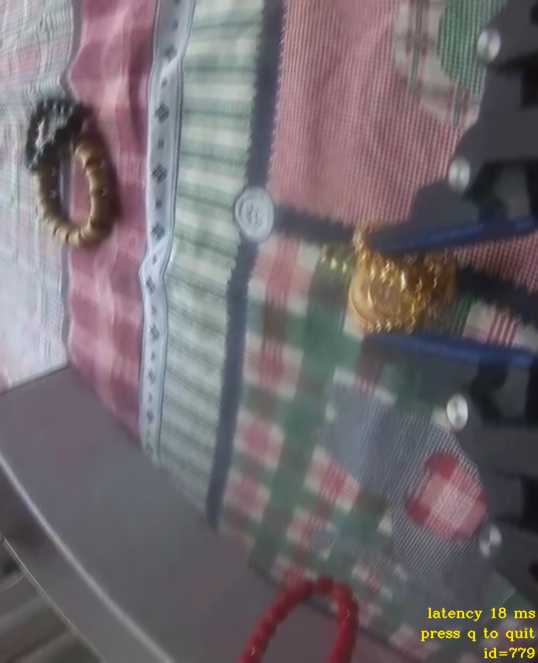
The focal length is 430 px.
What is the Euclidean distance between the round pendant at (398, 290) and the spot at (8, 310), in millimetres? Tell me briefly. roughly 410 millimeters
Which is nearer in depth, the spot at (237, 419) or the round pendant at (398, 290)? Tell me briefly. It's the round pendant at (398, 290).
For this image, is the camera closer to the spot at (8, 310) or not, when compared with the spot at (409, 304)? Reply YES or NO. NO
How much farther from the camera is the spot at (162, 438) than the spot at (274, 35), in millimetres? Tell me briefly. Depth difference is 135 millimeters.
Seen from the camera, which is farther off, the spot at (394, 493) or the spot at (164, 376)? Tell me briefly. The spot at (164, 376), by depth.
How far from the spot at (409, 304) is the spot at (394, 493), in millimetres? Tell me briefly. Around 120 millimeters.
